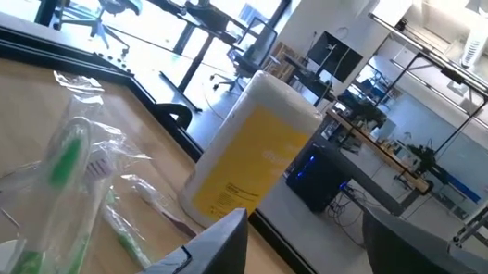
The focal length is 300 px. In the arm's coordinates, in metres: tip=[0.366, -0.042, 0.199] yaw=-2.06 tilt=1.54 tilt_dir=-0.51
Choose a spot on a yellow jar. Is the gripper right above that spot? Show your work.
Yellow jar: at (248, 152)
Where the gripper would land: below the image
Offset right in the image ≈ -0.010 m
Offset up in the image ≈ 0.261 m
Image right, in the arm's axes = (cos(yaw), sin(yaw)) = (cos(-2.06), sin(-2.06)) = (-0.470, -0.883)
Image up, in the arm's axes = (-sin(yaw), cos(yaw)) = (0.883, -0.470)
Move = offset right × image right + offset up × image up = -0.010 × (-0.470, -0.883) + 0.261 × (0.883, -0.470) = (0.235, -0.114) m
New position = tip + move = (0.366, -0.042) + (0.235, -0.114) = (0.601, -0.156) m
Length of the move = √(0.235² + (-0.114)²) = 0.261 m
Lined up (within 0.02 m)? 0.261 ≥ 0.02, so no
